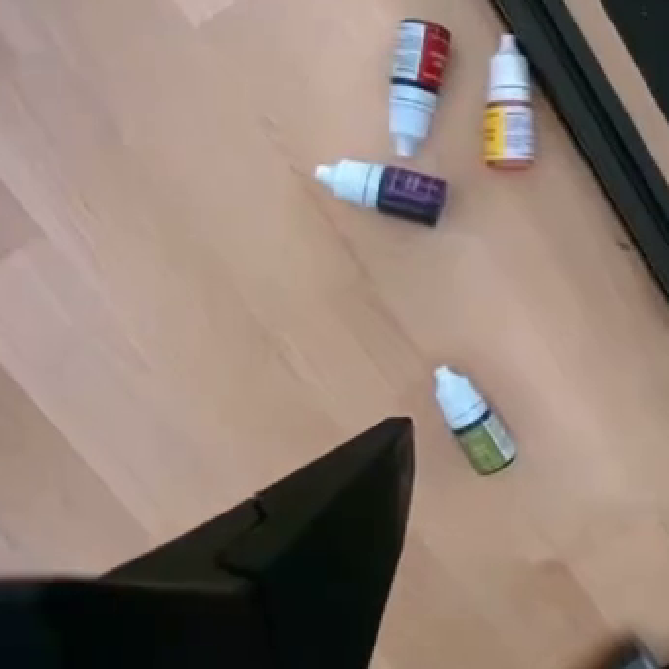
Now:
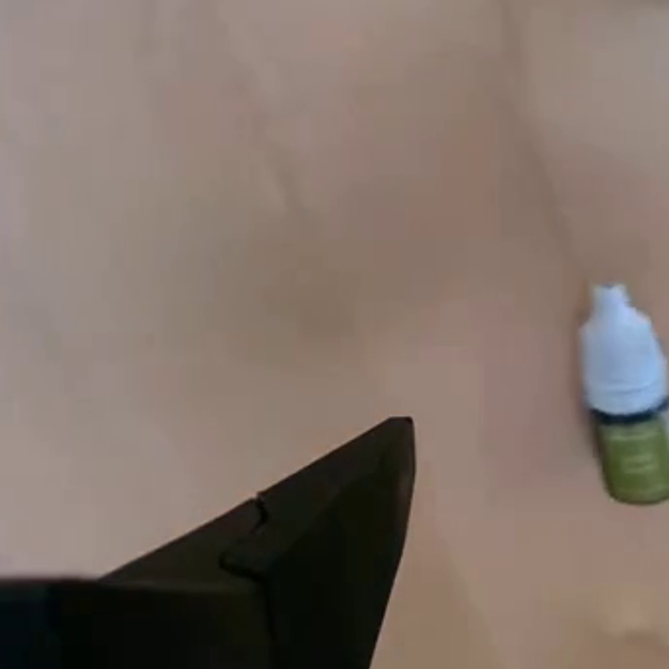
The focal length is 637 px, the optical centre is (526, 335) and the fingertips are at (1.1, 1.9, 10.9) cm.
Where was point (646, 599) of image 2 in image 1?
[538, 537]
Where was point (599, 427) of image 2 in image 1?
[456, 437]
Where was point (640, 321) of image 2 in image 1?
[458, 379]
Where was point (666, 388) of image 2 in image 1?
[484, 407]
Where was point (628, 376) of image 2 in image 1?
[458, 407]
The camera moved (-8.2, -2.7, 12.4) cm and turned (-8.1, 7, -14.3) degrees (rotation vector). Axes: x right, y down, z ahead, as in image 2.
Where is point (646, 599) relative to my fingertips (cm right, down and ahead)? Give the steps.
In image 1: (538, 537)
Lens distortion: small
Without the rotation = (538, 537) rotated by (8.1, -7, 14.3) degrees = (423, 431)
Disparity in x = 423 − 646 = -223 px
Pixels from centre = 423 − 526 = -103 px
Depth = (focal length × move right − pixels from centre × move ahead) ÷ disparity = (637 × (-8.2) − (-103) × 12.4) ÷ (-223) = (-5223.4 − (-1277.2)) ÷ (-223) = -3946.2 ÷ (-223) = 17.7 cm
Right of the camera = (x − centre x) × depth ÷ focal length = (646 − 526) × 17.7 ÷ 637 = 3.3 cm
Down from the camera = (y − centre y) × depth ÷ focal length = (599 − 335) × 17.7 ÷ 637 = 7.3 cm
Offset = (right, down, depth) − fingertips = (3.3, 7.3, 17.7) − (1.1, 1.9, 10.9) = (2.2, 5.4, 6.8) cm
Between the fingers? no
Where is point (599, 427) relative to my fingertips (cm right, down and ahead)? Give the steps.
In image 1: (456, 437)
Lens distortion: small
Without the rotation = (456, 437) rotated by (8.1, -7, 14.3) degrees = (365, 318)
Disparity in x = 365 − 599 = -234 px
Pixels from centre = 365 − 526 = -161 px
Depth = (focal length × move right − pixels from centre × move ahead) ÷ disparity = (637 × (-8.2) − (-161) × 12.4) ÷ (-234) = (-5223.4 − (-1996.4)) ÷ (-234) = -3227 ÷ (-234) = 13.8 cm
Right of the camera = (x − centre x) × depth ÷ focal length = (599 − 526) × 13.8 ÷ 637 = 1.6 cm
Down from the camera = (y − centre y) × depth ÷ focal length = (427 − 335) × 13.8 ÷ 637 = 2.0 cm
Offset = (right, down, depth) − fingertips = (1.6, 2.0, 13.8) − (1.1, 1.9, 10.9) = (0.5, 0.1, 2.9) cm
Between the fingers? no
